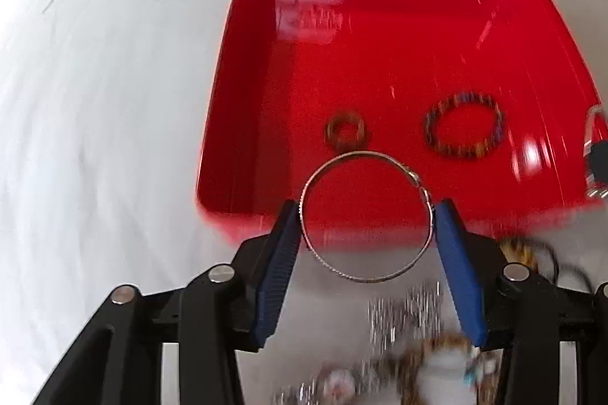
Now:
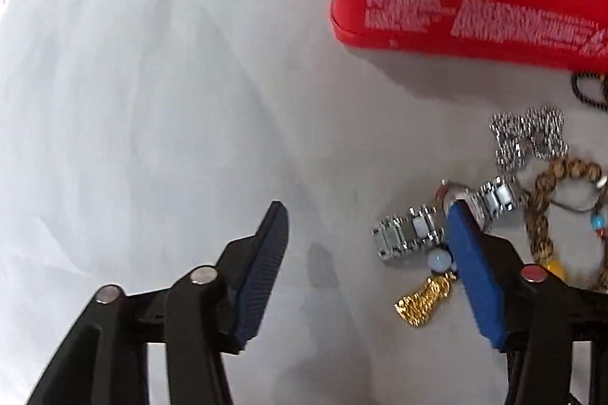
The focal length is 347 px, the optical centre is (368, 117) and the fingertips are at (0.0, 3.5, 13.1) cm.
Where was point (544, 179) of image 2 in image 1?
[413, 356]
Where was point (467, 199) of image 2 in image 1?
[343, 380]
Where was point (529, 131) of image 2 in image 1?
[402, 314]
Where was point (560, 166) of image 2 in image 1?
[428, 345]
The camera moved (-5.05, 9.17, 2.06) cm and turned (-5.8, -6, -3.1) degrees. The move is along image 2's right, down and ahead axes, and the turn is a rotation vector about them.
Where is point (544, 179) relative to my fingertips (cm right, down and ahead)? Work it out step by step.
Same point in image 1: (413, 356)
Lens distortion: too large to triangulate
Estimated depth ≈ 15.4 cm
Right of the camera ≈ 8.7 cm
Down from the camera ≈ 3.0 cm
From the fingertips = (right, down, depth) − fingertips = (8.7, 3.0, 15.4) − (0.0, 3.5, 13.1) = (8.7, -0.5, 2.3) cm
Between the fingers? no
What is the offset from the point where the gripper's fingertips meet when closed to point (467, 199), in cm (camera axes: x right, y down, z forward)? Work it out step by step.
Same point in image 1: (343, 380)
Lens distortion: too large to triangulate
Estimated depth ≈ 14.8 cm
Right of the camera ≈ 4.4 cm
Down from the camera ≈ 3.6 cm
From the fingertips = (right, down, depth) − fingertips = (4.4, 3.6, 14.8) − (0.0, 3.5, 13.1) = (4.4, 0.1, 1.7) cm
Between the fingers? no
